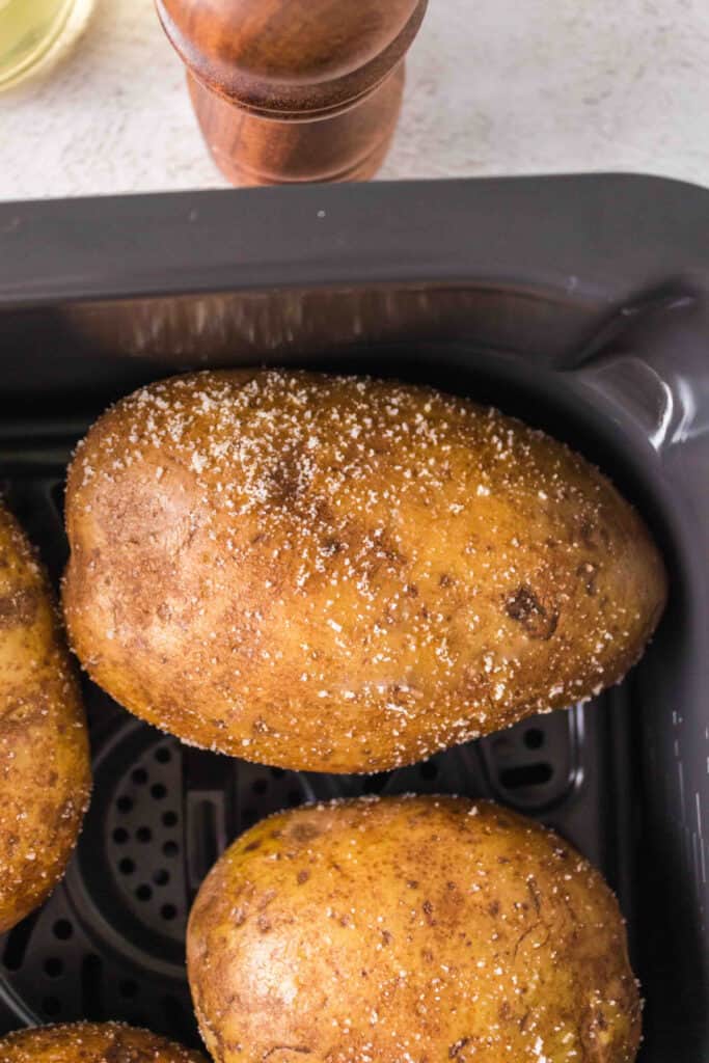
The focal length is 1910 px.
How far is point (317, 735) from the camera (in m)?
0.448
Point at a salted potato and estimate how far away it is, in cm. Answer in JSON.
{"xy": [345, 567], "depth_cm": 43.5}
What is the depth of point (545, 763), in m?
0.506
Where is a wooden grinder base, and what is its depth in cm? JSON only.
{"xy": [300, 138], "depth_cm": 44.3}
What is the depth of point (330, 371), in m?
0.466
